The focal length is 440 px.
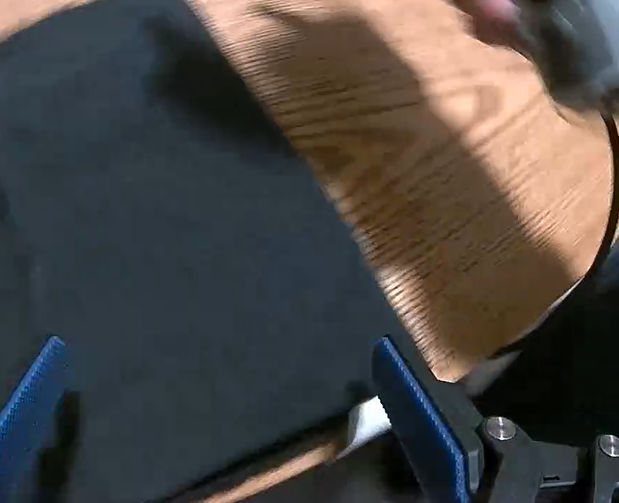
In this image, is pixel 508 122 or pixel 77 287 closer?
pixel 77 287

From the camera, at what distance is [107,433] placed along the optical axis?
0.13m

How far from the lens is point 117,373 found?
14.3 cm

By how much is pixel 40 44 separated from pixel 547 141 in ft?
1.05

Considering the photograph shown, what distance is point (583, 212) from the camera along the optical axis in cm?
23.0

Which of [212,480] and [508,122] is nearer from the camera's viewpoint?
[212,480]

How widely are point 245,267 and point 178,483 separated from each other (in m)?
0.09

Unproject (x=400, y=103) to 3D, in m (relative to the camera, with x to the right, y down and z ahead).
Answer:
(0.055, -0.082, 0.234)

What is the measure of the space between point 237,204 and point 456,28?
0.22 meters

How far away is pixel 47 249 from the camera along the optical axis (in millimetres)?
154

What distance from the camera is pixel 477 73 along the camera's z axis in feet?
0.85

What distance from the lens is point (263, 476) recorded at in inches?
5.90

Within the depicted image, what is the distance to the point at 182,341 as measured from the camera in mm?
154

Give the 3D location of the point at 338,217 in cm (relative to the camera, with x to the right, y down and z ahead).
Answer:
(1.3, -1.5, 18.9)

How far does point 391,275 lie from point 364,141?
0.07 meters

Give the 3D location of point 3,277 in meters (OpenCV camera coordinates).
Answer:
(-0.126, 0.014, 0.147)

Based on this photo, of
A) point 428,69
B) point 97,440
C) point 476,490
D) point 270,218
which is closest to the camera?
point 476,490

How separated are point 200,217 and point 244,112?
0.202 ft

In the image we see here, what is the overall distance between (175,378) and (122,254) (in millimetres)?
54

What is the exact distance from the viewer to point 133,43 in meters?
0.20

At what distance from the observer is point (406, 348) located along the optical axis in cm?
10.7

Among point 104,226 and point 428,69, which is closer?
point 104,226

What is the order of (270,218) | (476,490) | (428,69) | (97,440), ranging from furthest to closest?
(428,69) > (270,218) > (97,440) > (476,490)
